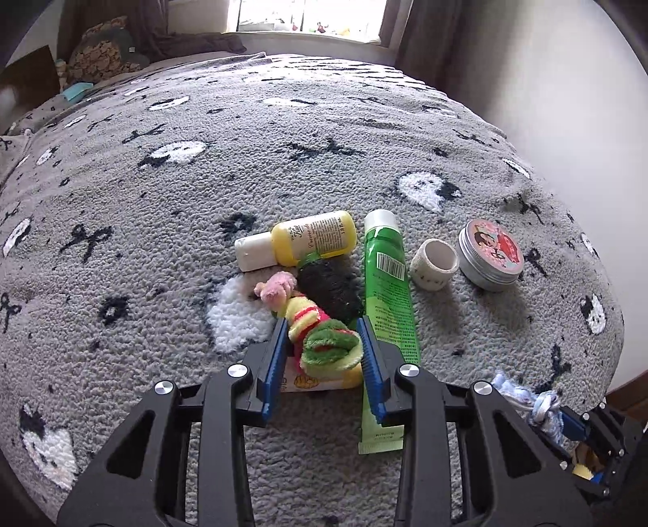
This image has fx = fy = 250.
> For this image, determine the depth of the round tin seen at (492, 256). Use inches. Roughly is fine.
Roughly 7in from the viewpoint.
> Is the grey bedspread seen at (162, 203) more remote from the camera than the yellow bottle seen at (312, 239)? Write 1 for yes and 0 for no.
1
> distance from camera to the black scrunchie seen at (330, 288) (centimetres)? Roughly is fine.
Roughly 14cm.
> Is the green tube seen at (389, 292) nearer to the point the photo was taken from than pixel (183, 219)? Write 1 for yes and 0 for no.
1
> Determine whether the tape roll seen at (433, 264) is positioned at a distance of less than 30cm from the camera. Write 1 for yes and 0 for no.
1
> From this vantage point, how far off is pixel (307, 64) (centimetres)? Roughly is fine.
About 70cm.
